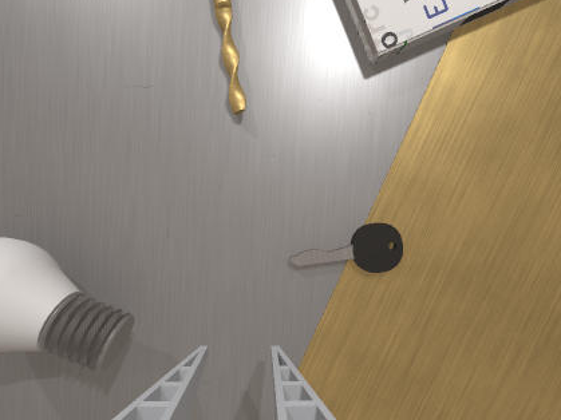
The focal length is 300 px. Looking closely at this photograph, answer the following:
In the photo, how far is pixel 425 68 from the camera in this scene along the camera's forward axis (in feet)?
0.50

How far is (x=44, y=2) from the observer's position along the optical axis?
5.58 inches

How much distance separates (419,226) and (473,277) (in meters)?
0.04

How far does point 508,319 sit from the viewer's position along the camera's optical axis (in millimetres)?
153

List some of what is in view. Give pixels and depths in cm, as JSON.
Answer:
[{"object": "bulb", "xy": [15, 305], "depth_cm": 10.2}, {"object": "key", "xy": [362, 249], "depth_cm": 14.6}]

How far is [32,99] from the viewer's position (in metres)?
0.14

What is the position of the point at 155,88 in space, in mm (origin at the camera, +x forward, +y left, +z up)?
(145, 61, 59)

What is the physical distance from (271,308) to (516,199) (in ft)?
0.43

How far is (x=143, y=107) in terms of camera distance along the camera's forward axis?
0.14 m

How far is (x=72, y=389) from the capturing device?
5.53 inches

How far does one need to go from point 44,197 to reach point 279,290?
0.13 metres

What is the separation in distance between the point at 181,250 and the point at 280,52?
0.355 ft

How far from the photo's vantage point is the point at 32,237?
5.52 inches

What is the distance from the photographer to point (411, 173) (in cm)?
15.1

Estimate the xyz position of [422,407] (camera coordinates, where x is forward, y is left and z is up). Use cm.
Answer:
(15.1, -7.2, -10.1)
